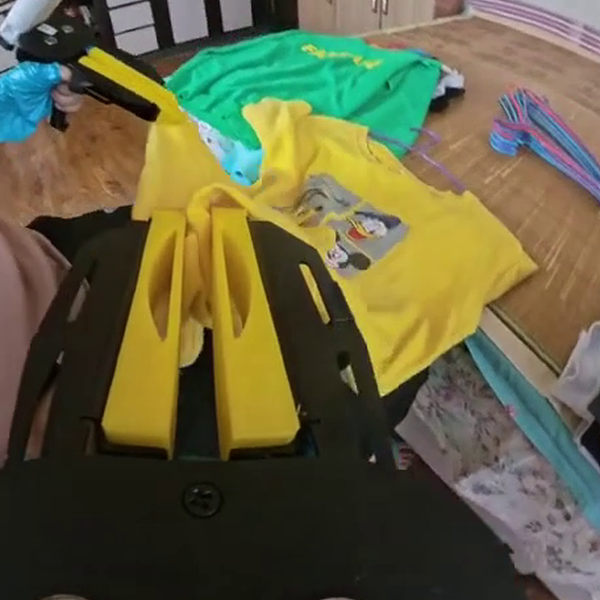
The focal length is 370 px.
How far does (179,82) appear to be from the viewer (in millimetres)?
1036

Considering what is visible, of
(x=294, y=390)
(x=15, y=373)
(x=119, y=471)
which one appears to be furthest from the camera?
(x=15, y=373)

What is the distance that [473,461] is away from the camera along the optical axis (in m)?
0.704

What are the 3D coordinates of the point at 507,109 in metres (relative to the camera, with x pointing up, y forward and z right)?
(0.575, 1.059, 0.738)

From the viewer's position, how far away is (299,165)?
0.724 m

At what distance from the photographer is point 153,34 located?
3058mm

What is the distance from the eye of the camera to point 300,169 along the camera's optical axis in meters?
0.725

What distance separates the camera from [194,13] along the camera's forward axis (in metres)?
3.171

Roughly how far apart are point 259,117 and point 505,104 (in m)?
0.897

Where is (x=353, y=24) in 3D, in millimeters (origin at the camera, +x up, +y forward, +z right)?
(2215, 2521, 577)

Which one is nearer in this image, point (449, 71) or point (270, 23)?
point (449, 71)

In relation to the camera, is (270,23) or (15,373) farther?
(270,23)

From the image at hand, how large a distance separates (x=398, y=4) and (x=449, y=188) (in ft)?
7.758

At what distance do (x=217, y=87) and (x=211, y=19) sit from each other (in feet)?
11.671

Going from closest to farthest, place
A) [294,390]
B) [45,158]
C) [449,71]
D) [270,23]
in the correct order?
[294,390] < [449,71] < [45,158] < [270,23]

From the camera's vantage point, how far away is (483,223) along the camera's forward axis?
659 mm

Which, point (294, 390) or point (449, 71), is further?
point (449, 71)

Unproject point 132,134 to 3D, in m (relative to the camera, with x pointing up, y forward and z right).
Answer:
(1.171, 2.253, -1.184)

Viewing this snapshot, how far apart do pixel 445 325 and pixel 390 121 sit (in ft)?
2.037

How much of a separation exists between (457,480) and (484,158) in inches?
29.74

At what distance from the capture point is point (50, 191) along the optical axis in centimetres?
181.7

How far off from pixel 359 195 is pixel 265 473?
0.675 meters

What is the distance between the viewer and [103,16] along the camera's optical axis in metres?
2.560
